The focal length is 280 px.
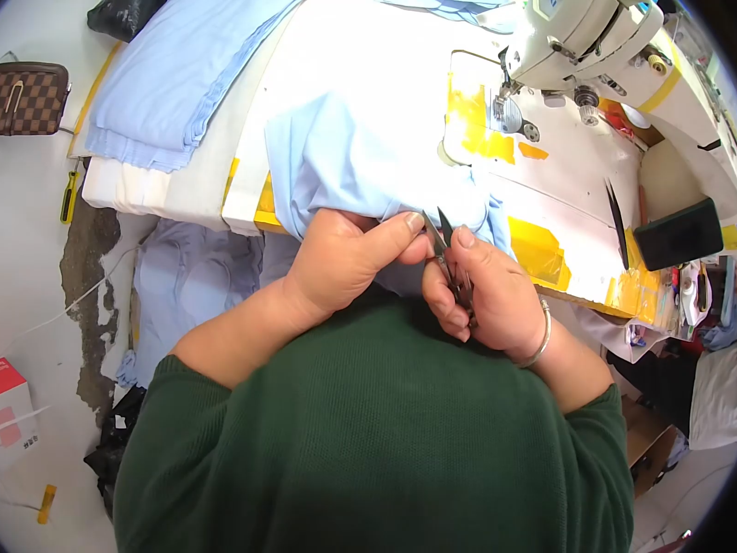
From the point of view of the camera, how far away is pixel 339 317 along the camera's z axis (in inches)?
9.68

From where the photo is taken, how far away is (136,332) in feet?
1.84

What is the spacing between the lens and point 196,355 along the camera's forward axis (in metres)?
0.23

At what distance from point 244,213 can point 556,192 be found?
356 mm

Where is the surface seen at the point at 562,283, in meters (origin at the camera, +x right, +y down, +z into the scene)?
(0.231, 0.009, 0.277)

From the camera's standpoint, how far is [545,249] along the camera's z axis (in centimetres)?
27.3

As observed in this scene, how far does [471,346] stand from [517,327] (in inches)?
2.04

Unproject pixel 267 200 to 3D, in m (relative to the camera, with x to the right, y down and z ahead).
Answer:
(-0.101, -0.078, 0.266)

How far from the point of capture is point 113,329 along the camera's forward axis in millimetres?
503

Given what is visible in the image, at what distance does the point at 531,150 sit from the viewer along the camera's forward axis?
0.888ft

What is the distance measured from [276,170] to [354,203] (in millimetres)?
127

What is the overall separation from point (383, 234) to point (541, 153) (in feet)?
0.82

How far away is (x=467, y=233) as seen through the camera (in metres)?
0.18

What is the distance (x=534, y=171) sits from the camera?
27.1cm

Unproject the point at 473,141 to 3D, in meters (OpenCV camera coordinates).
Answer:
(0.118, -0.146, 0.270)

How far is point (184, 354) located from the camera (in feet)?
0.77
